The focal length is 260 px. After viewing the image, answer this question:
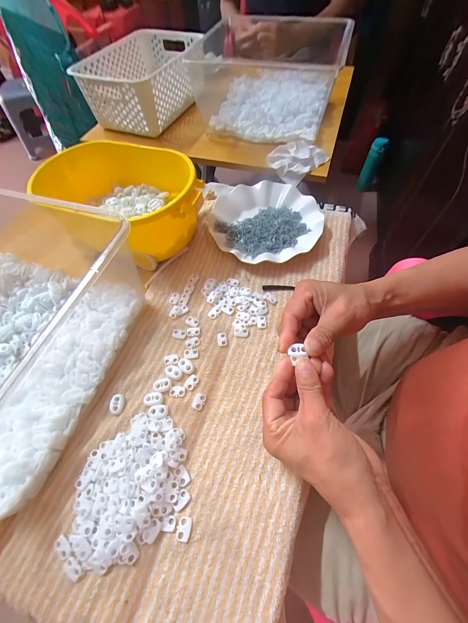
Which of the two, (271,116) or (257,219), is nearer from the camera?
(257,219)

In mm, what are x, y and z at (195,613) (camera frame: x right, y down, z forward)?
(-33, 256, 216)

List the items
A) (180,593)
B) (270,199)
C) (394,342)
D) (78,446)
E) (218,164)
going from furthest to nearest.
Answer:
(218,164) → (270,199) → (394,342) → (78,446) → (180,593)

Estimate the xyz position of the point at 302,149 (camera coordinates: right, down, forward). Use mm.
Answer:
(144, -338, 534)

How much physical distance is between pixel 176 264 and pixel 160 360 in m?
0.16

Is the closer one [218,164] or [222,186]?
[222,186]

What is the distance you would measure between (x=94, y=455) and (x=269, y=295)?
0.936ft

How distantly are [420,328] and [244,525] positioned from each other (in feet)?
1.23

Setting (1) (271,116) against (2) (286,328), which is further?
(1) (271,116)

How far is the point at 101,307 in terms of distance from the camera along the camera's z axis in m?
0.34

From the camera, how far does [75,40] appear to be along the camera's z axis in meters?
1.37

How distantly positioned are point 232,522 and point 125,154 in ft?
1.68

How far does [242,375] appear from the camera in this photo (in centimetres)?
31.6

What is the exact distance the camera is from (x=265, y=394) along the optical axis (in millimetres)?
253

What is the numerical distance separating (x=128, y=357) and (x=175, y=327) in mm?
70

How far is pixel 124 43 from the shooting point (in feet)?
2.15

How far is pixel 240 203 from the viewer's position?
46.5 cm

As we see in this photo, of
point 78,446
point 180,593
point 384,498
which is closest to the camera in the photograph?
point 384,498

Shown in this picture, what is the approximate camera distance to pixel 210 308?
0.36 m

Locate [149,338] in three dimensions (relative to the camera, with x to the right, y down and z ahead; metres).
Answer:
(-0.115, 0.037, 0.347)

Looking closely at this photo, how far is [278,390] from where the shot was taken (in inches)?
9.87

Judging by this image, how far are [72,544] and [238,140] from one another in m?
0.73

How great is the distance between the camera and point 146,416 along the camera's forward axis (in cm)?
29.2
